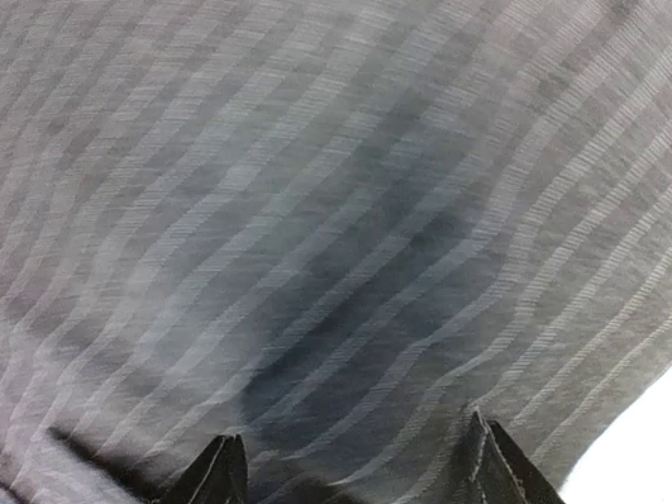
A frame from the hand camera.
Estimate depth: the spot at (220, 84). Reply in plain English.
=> The spot at (220, 84) lies at roughly 98 mm from the camera.
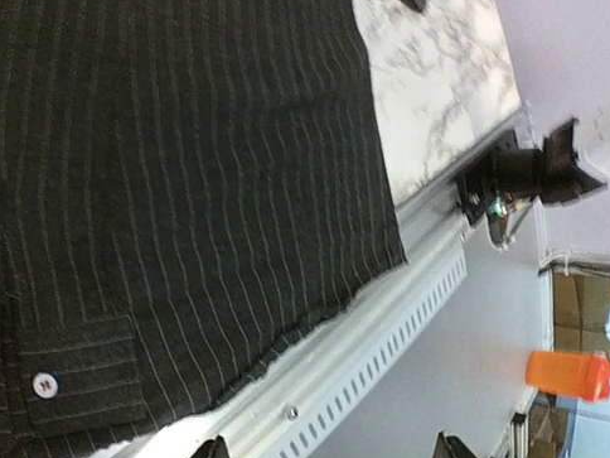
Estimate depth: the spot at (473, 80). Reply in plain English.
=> The spot at (473, 80) lies at roughly 466 mm from the camera.
